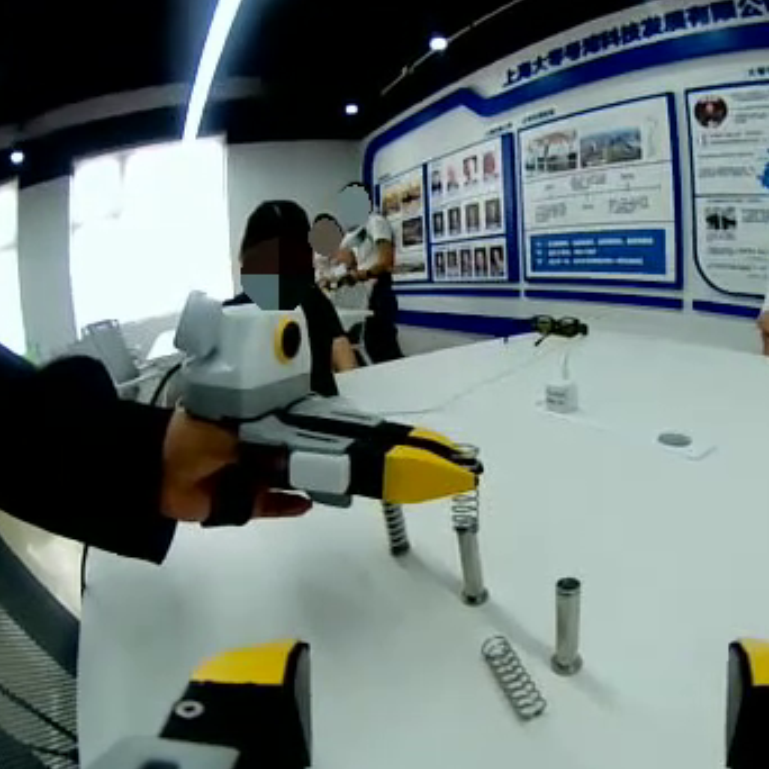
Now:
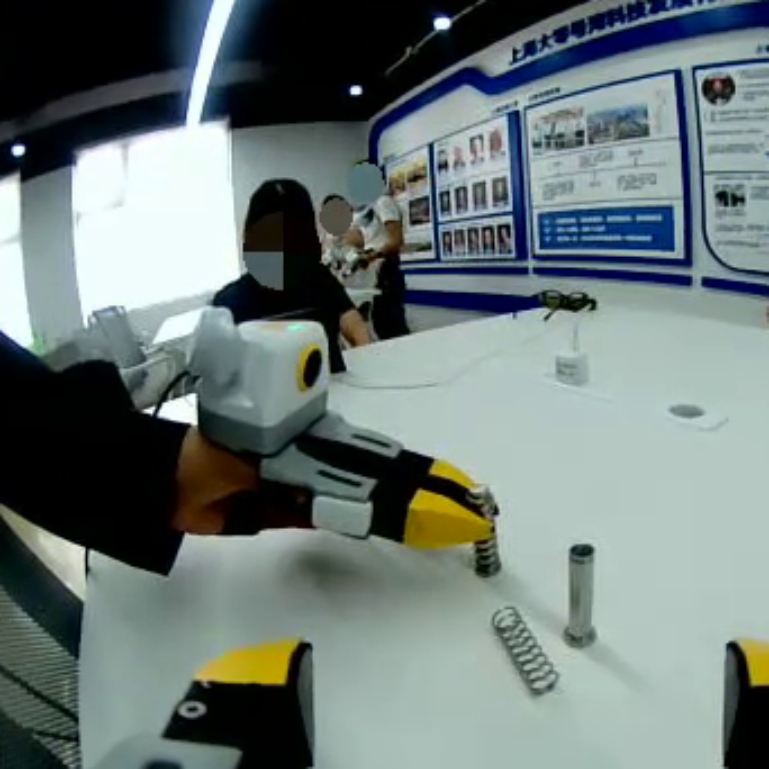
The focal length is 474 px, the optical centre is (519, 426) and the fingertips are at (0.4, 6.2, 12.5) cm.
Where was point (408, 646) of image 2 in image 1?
[398, 671]
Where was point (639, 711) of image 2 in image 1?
[626, 735]
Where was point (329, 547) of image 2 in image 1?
[321, 572]
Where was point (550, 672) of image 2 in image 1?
[538, 699]
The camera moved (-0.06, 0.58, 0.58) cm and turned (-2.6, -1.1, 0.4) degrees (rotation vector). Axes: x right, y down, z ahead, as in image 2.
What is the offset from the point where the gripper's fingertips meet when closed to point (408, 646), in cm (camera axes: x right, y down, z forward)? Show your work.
Match in image 1: (398, 671)
Lens distortion: too large to triangulate
Depth by eye ≈ 22.3 cm
Right of the camera ≈ -5.8 cm
Down from the camera ≈ 11.5 cm
From the fingertips = (right, down, depth) − fingertips = (-5.8, 11.5, 22.3) − (0.4, 6.2, 12.5) = (-6.2, 5.3, 9.8) cm
Is that point where the fingertips would close? no
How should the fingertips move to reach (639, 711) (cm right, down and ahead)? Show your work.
Match in image 1: (626, 735)
Lens distortion: too large to triangulate
Depth by eye ≈ 17.7 cm
Right of the camera ≈ 5.3 cm
Down from the camera ≈ 12.6 cm
From the fingertips = (right, down, depth) − fingertips = (5.3, 12.6, 17.7) − (0.4, 6.2, 12.5) = (4.9, 6.4, 5.2) cm
Is that point where the fingertips would close? no
